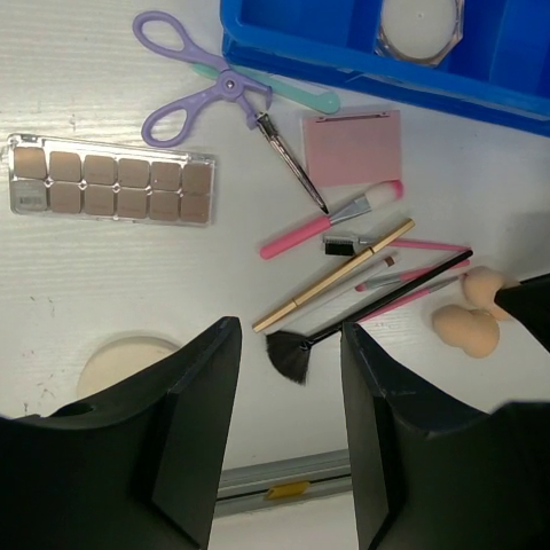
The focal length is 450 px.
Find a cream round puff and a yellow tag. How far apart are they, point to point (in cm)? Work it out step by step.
Cream round puff: pixel (120, 358), depth ≈ 33.7 cm
Yellow tag: pixel (284, 490), depth ≈ 41.4 cm
Offset across the image ≈ 18.1 cm
Depth offset = 41.4 − 33.7 = 7.7 cm
Straight-line distance = √(offset across the image² + depth offset²) = √(18.1² + 7.7²) = 19.7 cm
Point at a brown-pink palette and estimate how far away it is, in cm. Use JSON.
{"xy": [112, 189], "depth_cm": 30.5}
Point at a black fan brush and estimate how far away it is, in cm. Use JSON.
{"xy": [284, 355], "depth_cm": 37.2}
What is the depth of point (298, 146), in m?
0.331
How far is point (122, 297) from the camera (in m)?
0.332
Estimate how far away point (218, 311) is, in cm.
35.2
